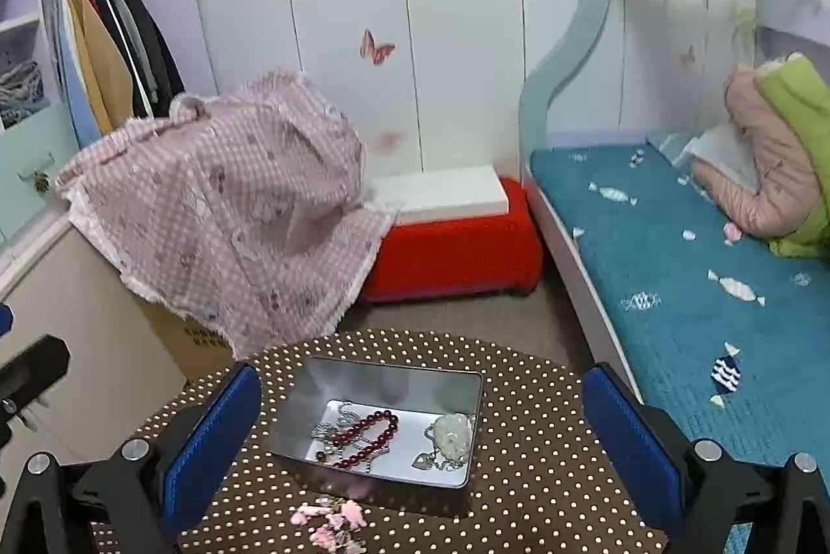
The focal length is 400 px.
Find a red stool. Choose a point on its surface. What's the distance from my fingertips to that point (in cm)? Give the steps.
Where the fingertips would meet: at (424, 364), depth ≈ 12.9 cm
Red stool: at (495, 251), depth ≈ 131.6 cm
Ahead = object depth - fingertip depth = 131.6 - 12.9 = 118.7 cm
Right of the fingertips ≈ 24.4 cm
Down from the fingertips ≈ -4.4 cm
Distance = √(ahead² + right² + down²) = √(118.7² + 24.4² + (-4.4)²) = 121.3 cm
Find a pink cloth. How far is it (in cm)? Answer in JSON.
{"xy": [227, 213], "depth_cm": 78.4}
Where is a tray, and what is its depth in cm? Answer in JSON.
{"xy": [419, 395], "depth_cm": 31.5}
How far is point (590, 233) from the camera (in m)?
1.003
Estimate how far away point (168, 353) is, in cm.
108.9
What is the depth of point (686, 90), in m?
1.282
